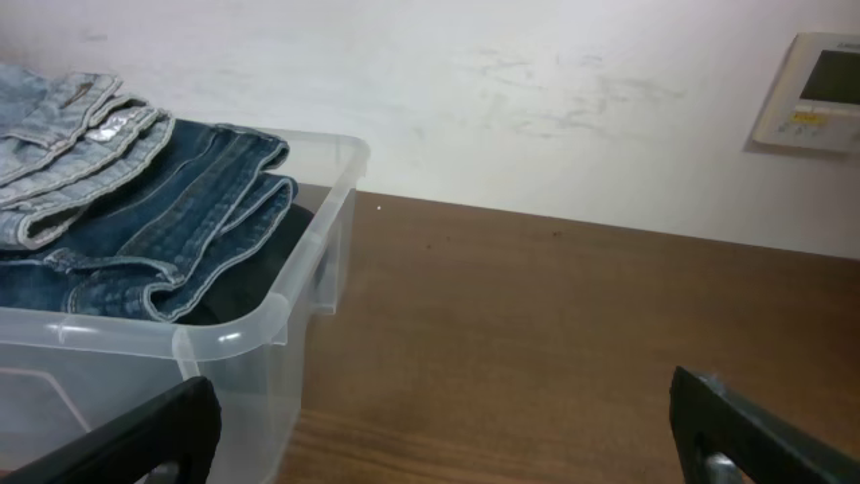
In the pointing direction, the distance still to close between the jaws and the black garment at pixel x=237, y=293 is 14.6 cm.
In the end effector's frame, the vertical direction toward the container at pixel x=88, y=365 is down.
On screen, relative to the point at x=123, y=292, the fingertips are lower.
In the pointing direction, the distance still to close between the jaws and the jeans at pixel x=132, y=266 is 12.6 cm.
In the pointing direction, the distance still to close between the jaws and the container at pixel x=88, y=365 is 7.1 cm.
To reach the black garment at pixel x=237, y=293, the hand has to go left.
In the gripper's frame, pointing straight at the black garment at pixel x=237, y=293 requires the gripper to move down.
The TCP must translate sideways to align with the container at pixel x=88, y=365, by 14.3 cm left.
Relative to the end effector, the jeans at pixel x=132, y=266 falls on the left.
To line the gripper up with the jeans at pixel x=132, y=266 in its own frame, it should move 15.4 cm left and 3.5 cm down.
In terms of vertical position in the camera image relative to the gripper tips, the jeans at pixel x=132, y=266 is further up.
